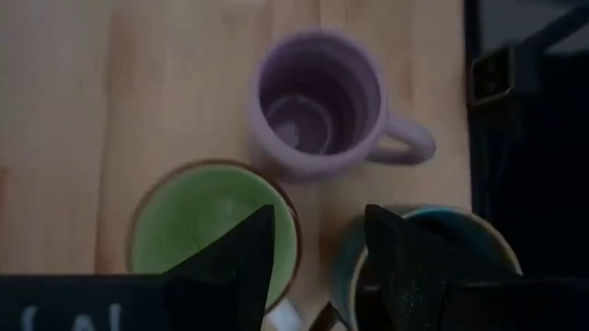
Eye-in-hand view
Query: How would the gripper need to translate, in its own coordinates, for its tips to touch the handle located at (403, 130)? A rough figure will do. Reply in plain English.
Result: Move 0.05 m to the right, 0.02 m up and 0.08 m forward.
Query: Would the gripper have to move left or right to meet the green mug located at (203, 198)? Reply in plain English.
Result: Looks like left.
Query: Measured only along the gripper's pointing direction, how far away from the fingertips is the green mug located at (203, 198)? A rough figure will do. Reply in plain English.
Result: The green mug located at (203, 198) is 0.05 m ahead.
Query: would 0.1 m of forward travel leave the gripper short of the lilac ribbed mug located at (322, 119)
Result: yep
